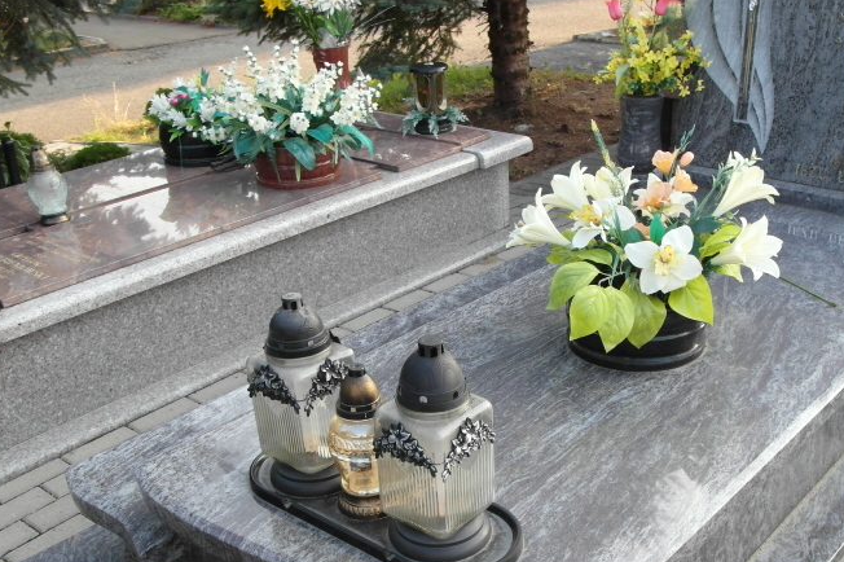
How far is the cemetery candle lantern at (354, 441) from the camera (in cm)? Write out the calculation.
Opposite edges: (355, 364), (354, 517)
Actual size ≈ 27.3 cm
Size in the image = sqrt((355 - 354)^2 + (517 - 364)^2) = 153 px
Focal length ≈ 920 px
Distance = focal length * actual size / size in the image = 920 * 27.3 / 153 = 164.2 cm
